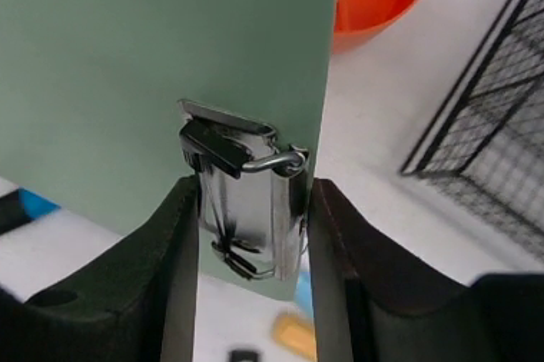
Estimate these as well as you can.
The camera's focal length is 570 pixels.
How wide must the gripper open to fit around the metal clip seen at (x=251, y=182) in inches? 1.0 inches
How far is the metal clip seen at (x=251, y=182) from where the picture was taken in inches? 5.0 inches
